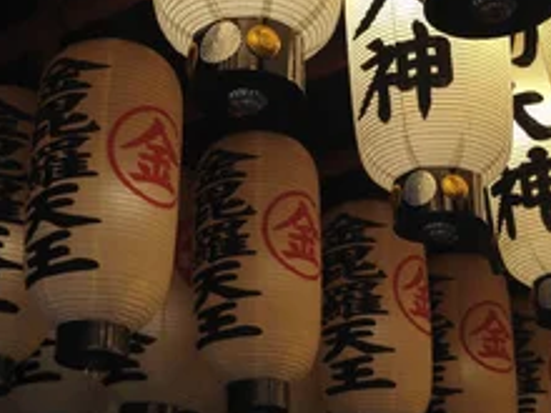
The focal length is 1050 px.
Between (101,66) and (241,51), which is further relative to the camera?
(101,66)

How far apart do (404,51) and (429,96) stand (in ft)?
0.51

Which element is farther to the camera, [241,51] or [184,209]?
[184,209]

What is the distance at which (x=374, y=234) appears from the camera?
16.0ft

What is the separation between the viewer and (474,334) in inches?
213

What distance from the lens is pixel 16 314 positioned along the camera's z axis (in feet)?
12.2

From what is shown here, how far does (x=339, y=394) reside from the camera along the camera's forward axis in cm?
445

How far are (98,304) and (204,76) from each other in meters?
1.35

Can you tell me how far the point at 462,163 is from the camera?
2.61m

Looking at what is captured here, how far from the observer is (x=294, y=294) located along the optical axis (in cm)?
403

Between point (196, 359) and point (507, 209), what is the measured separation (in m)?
1.89

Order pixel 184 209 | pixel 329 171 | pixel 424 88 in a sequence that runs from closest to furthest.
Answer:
pixel 424 88 → pixel 184 209 → pixel 329 171

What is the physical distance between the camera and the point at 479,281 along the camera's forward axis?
569cm

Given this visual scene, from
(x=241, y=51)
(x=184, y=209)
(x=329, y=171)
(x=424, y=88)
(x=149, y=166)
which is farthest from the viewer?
(x=329, y=171)

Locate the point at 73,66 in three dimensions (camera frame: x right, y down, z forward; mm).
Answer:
(-745, -518, 3811)

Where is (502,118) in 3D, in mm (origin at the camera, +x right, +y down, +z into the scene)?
(573, -223, 2659)

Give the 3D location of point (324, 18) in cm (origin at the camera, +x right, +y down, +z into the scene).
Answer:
(11, -42, 232)

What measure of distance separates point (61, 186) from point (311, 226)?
46.3 inches

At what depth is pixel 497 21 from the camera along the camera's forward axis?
6.12 feet

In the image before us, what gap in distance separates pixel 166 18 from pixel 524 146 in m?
1.40

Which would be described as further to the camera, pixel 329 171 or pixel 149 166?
pixel 329 171

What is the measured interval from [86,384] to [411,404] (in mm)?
1354

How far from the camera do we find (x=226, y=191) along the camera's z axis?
4298mm
